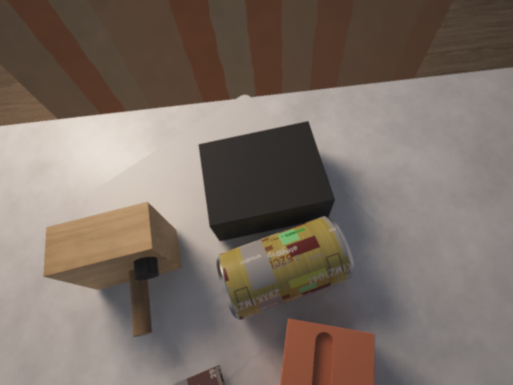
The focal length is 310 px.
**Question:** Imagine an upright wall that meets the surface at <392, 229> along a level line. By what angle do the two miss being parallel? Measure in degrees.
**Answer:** 90°

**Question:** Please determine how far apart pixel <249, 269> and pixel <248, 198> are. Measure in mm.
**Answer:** 76 mm

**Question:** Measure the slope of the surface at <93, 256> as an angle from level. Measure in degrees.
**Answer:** 0°

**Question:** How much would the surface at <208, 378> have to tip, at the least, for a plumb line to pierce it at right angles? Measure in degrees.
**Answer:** 0°

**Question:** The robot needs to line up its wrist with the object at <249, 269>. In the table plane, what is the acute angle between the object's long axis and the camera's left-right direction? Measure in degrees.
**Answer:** 19°

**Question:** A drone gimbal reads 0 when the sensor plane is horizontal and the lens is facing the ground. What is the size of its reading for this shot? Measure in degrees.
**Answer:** 25°

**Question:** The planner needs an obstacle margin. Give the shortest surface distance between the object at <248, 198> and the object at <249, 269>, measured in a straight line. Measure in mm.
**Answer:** 9 mm

